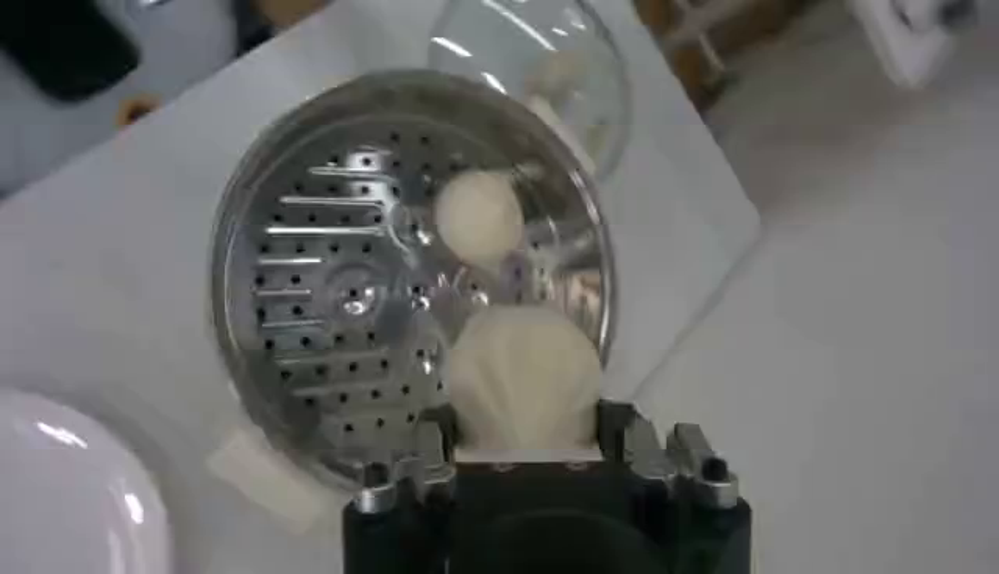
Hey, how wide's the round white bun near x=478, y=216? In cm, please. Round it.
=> Approx. 7 centimeters
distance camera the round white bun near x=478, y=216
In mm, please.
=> Approx. 365 millimeters
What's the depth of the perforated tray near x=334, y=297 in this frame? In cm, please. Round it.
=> Approx. 39 centimeters
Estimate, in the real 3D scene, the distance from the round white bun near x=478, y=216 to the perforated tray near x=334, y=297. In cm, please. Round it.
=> Approx. 13 centimeters
